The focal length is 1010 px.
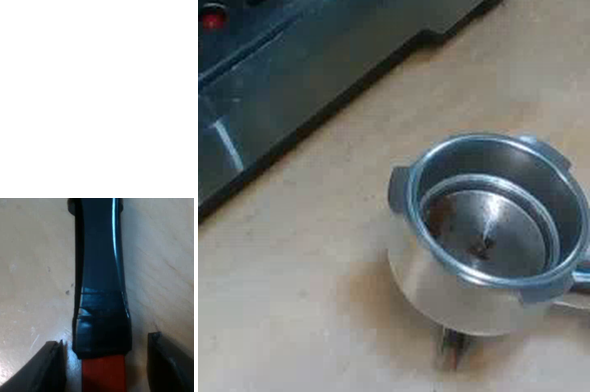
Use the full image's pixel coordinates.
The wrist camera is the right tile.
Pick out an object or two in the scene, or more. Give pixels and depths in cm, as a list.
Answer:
- holder [490,222]: 33.3 cm

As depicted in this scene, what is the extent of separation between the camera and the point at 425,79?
0.432 meters

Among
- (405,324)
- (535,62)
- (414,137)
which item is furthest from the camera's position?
(535,62)

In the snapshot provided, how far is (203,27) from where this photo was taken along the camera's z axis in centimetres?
36.1

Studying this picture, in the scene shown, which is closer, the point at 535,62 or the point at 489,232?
the point at 489,232

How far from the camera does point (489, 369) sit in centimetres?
34.9

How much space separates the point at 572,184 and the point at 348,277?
93 mm

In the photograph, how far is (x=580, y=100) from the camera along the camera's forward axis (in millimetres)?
431

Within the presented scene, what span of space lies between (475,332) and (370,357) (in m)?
0.052

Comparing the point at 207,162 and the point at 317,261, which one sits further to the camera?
the point at 317,261

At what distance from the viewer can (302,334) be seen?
353mm

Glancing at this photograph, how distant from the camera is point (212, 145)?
345 millimetres

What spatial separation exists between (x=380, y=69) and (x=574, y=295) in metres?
0.148

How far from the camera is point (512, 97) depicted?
42.9cm

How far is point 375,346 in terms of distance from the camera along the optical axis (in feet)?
1.154

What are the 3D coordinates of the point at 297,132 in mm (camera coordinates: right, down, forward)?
(-39, -25, 408)

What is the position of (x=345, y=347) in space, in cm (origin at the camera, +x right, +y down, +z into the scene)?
(-1.7, 5.3, 35.1)
